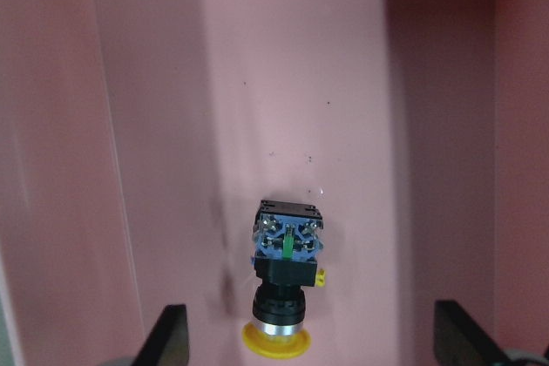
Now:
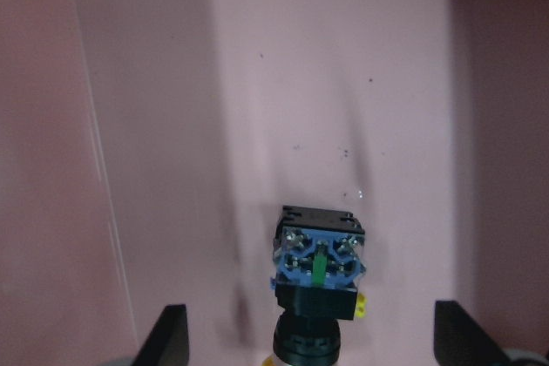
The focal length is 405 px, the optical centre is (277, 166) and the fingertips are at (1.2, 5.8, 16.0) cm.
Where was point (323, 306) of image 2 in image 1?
[291, 276]
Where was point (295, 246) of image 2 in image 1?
[270, 229]
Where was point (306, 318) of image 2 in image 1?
[277, 286]
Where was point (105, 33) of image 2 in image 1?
[122, 64]
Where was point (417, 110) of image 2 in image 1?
[365, 126]
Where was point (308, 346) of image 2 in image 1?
[279, 307]
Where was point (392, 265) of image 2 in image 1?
[347, 247]
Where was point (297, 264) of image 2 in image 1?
[271, 243]
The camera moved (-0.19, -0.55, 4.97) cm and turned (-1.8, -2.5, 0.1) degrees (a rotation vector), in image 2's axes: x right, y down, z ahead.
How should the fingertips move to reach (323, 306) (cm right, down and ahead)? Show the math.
In image 1: (291, 276)
Lens distortion: small
Corrected for the turn = (291, 276) rotated by (1.8, 2.5, -0.1) degrees = (309, 263)
Parallax in y = 263 - 306 = -43 px
Pixels from centre = 263 - 166 = 97 px
Depth = (focal length · move down - pixels from centre · move ahead) / parallax = (405 · (-0.55) - 97 · 4.97) / (-43) = (-222.75 - 482.09) / (-43) = -704.84 / (-43) = 16.4 cm
Right of the camera = (x - centre x) · depth / focal length = (323 - 277) · 16.4 / 405 = 1.9 cm
Down from the camera = (y - centre y) · depth / focal length = (306 - 166) · 16.4 / 405 = 5.7 cm
From the fingertips = (right, down, depth) - fingertips = (1.9, 5.7, 16.4) - (1.2, 5.8, 16.0) = (0.7, -0.1, 0.4) cm
Between the fingers? yes
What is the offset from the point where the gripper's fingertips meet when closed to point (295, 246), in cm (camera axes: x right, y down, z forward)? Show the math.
In image 1: (270, 229)
Lens distortion: small
Corrected for the turn = (270, 229) rotated by (1.8, 2.5, -0.1) degrees = (288, 216)
Parallax in y = 216 - 246 = -30 px
Pixels from centre = 216 - 166 = 50 px
Depth = (focal length · move down - pixels from centre · move ahead) / parallax = (405 · (-0.55) - 50 · 4.97) / (-30) = (-222.75 - 248.5) / (-30) = -471.25 / (-30) = 15.7 cm
Right of the camera = (x - centre x) · depth / focal length = (295 - 277) · 15.7 / 405 = 0.7 cm
Down from the camera = (y - centre y) · depth / focal length = (246 - 166) · 15.7 / 405 = 3.1 cm
From the fingertips = (right, down, depth) - fingertips = (0.7, 3.1, 15.7) - (1.2, 5.8, 16.0) = (-0.5, -2.7, -0.3) cm
Between the fingers? no
